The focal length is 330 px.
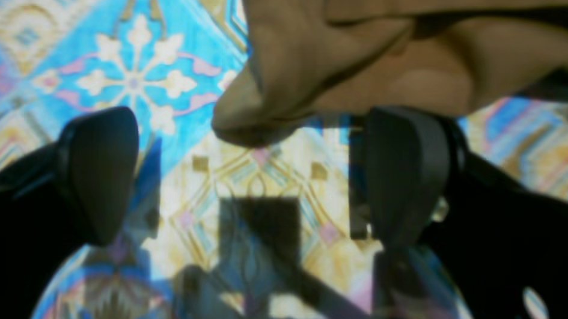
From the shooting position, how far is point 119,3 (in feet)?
0.51

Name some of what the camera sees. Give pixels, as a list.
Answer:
- t-shirt [412, 18]

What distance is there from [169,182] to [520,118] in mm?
148

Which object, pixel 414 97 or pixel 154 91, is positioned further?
pixel 154 91

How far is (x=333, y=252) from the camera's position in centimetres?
13.8

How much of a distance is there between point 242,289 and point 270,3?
0.12 metres

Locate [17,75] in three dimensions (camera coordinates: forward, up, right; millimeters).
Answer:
(159, 44, -140)

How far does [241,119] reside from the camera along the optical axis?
0.427ft

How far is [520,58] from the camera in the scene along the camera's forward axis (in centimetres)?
12.1

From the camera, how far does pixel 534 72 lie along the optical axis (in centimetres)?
12.3

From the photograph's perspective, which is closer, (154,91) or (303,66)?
(303,66)

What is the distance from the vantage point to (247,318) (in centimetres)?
14.0

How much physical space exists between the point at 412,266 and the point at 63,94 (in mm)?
180

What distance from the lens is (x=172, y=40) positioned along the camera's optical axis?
5.94 inches

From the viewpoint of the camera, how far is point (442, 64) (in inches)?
4.57

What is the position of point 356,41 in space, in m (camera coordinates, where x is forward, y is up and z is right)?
(0.124, 0.045, 0.027)

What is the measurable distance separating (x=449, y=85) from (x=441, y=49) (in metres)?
0.01
